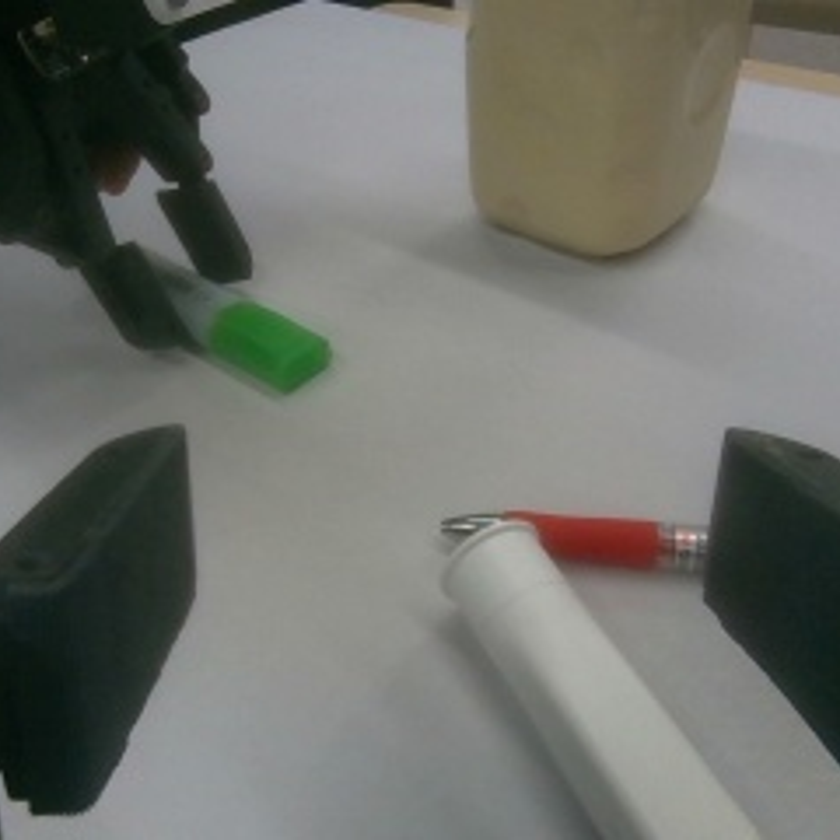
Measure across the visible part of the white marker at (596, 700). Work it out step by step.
Actual span ≈ 2.4 cm
Edges: (539, 744), (634, 672)
Apparent span = √((634 - 539)² + (744 - 672)²) = 119 px
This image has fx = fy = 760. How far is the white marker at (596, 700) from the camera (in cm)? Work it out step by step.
Distance = focal length · actual span / apparent span = 760 · 2.4 / 119 = 15.3 cm
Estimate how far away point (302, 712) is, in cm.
17.3
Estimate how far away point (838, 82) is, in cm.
47.2
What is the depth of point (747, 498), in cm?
9.1
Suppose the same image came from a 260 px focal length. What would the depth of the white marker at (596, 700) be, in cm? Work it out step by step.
Distance = focal length · actual span / apparent span = 260 · 2.4 / 119 = 5.2 cm
